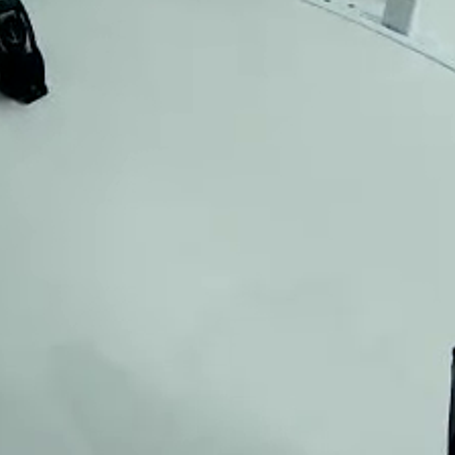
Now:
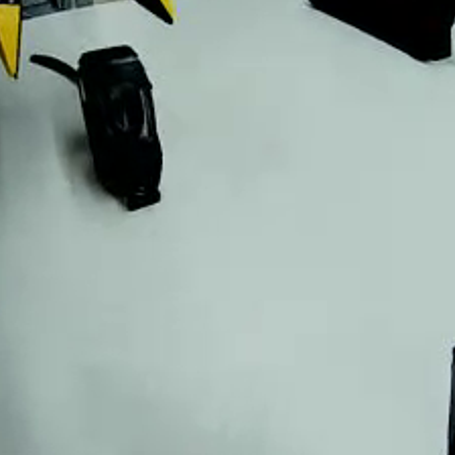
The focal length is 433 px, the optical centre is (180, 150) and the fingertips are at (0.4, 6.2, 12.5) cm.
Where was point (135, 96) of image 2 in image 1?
[17, 18]
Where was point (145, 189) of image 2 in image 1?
[35, 86]
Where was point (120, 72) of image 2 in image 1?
[3, 5]
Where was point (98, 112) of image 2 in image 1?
out of view
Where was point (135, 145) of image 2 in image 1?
[22, 56]
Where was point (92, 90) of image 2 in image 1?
out of view
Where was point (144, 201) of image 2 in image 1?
[36, 94]
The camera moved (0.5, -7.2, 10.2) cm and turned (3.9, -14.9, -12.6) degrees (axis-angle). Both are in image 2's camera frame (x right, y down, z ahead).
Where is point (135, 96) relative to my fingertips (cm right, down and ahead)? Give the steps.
Match in image 1: (17, 18)
Lens distortion: too large to triangulate
Depth ≈ 26.8 cm
Right of the camera = (x - centre x) × depth / focal length = (135 - 180) × 26.8 / 433 = -2.8 cm
Down from the camera = (y - centre y) × depth / focal length = (96 - 150) × 26.8 / 433 = -3.3 cm
Offset = (right, down, depth) - fingertips = (-2.8, -3.3, 26.8) - (0.4, 6.2, 12.5) = (-3.2, -9.5, 14.3) cm
Would closing now pinch that exact spot? no
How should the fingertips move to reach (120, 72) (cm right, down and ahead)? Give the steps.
Match in image 1: (3, 5)
Lens distortion: too large to triangulate
Depth ≈ 27.0 cm
Right of the camera = (x - centre x) × depth / focal length = (120 - 180) × 27.0 / 433 = -3.7 cm
Down from the camera = (y - centre y) × depth / focal length = (72 - 150) × 27.0 / 433 = -4.9 cm
Offset = (right, down, depth) - fingertips = (-3.7, -4.9, 27.0) - (0.4, 6.2, 12.5) = (-4.1, -11.1, 14.5) cm
Would closing now pinch that exact spot? no
